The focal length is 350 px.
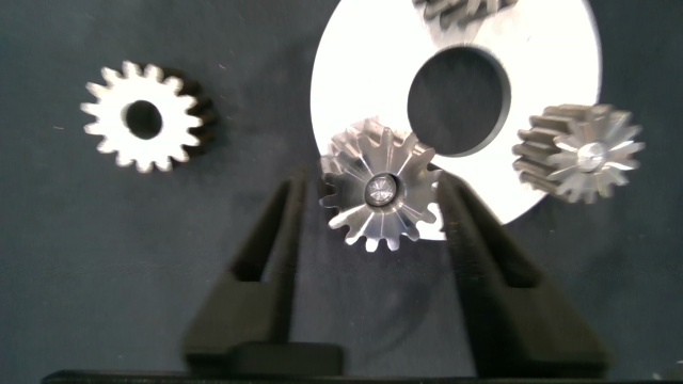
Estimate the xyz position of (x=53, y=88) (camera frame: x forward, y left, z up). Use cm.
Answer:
(14.6, 12.2, 4.4)

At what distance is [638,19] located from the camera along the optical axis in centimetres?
16.7

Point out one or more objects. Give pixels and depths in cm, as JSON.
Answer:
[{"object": "big gear", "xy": [376, 192], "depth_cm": 13.1}, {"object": "round white plate", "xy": [542, 69], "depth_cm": 16.4}, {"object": "small gear", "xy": [144, 115], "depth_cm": 13.8}]

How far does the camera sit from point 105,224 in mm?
165

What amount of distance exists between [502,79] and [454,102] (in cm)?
2.5

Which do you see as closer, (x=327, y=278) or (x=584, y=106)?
(x=584, y=106)

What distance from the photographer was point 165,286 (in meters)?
0.178

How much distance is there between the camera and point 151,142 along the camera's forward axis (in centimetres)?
13.4

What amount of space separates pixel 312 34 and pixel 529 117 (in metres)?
0.112

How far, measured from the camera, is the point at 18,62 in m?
0.142

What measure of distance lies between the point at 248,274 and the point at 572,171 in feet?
0.466

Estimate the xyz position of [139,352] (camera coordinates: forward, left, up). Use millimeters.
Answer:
(187, 110, -88)

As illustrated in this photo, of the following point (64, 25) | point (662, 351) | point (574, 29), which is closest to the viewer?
point (64, 25)

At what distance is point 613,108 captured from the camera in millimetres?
178

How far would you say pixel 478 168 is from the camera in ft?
0.570

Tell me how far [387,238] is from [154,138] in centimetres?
9.9

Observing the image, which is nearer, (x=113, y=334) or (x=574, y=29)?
(x=574, y=29)

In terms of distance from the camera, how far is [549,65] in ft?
0.539
